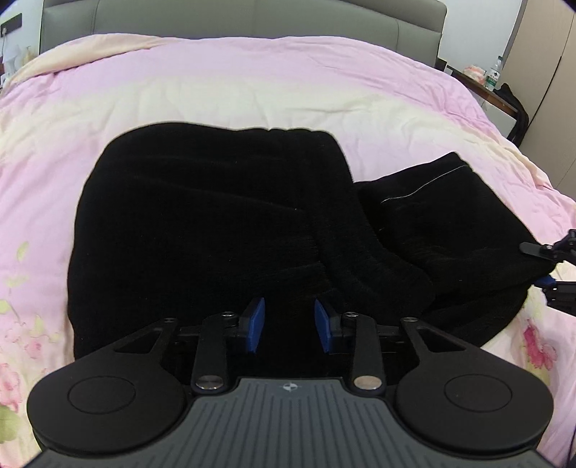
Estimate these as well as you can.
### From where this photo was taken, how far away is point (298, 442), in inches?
1.7 inches

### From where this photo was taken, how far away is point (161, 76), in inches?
16.0 inches

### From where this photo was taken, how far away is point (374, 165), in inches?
13.6 inches

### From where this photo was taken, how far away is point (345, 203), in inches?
7.1 inches

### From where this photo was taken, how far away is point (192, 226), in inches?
6.1 inches

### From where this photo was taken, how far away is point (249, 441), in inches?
1.6 inches

